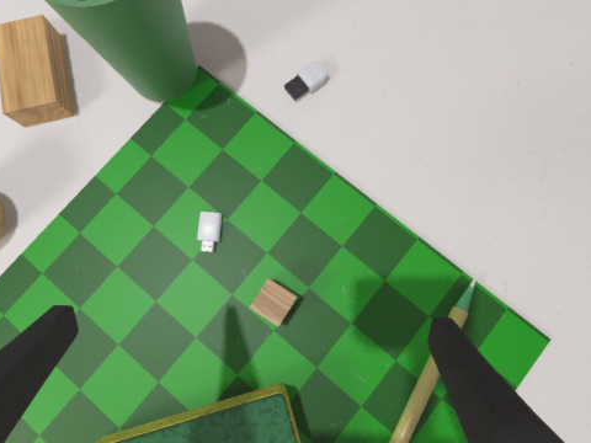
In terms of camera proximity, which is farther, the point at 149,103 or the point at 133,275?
the point at 149,103

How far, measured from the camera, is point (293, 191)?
0.851ft

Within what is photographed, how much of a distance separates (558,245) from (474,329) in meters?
0.078

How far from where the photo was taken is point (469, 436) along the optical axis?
0.093 metres

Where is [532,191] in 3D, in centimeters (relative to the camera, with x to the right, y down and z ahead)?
(15.4, -2.0, 26.5)

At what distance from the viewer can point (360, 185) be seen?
0.263 meters

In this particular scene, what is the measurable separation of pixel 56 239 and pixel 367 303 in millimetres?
203

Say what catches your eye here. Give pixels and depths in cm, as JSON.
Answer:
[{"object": "pen", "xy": [427, 379], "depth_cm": 23.2}, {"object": "plug", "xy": [209, 230], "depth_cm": 24.7}, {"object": "cube", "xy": [272, 302], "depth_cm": 22.7}, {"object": "block", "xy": [32, 71], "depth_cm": 25.0}, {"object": "cup", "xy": [137, 41], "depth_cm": 19.6}]

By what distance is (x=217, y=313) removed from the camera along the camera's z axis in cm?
24.4

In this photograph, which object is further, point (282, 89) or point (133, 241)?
point (282, 89)

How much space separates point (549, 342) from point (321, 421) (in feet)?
0.480

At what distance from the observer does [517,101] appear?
0.905ft

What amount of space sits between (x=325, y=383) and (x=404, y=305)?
6.7cm

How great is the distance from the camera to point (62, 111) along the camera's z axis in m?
0.259

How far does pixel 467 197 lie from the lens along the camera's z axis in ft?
0.863

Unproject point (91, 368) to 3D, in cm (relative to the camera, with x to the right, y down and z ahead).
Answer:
(-12.4, 8.9, 23.7)

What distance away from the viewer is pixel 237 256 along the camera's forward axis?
25.1cm
